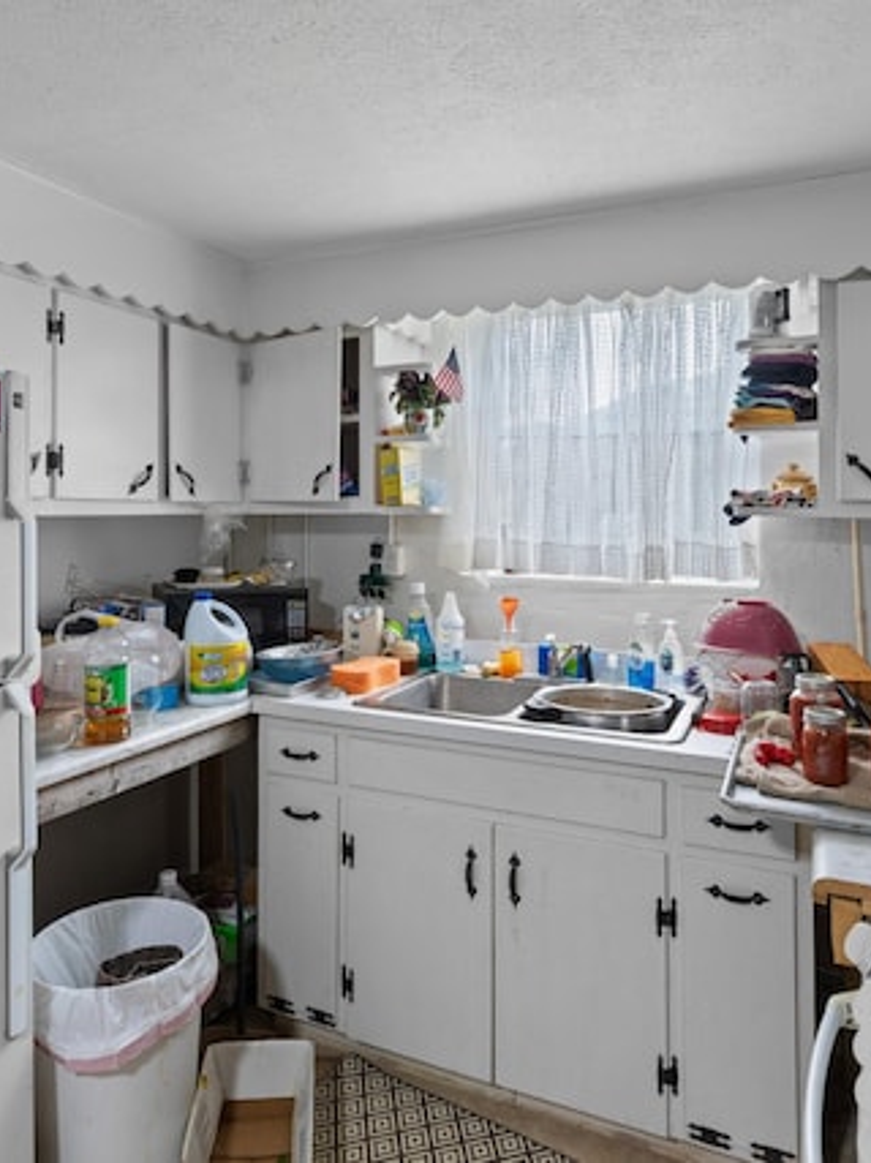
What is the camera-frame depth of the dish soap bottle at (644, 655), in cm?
225.2
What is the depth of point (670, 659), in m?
2.256
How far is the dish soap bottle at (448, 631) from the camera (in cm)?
245.5
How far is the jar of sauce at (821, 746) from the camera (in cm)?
139.0
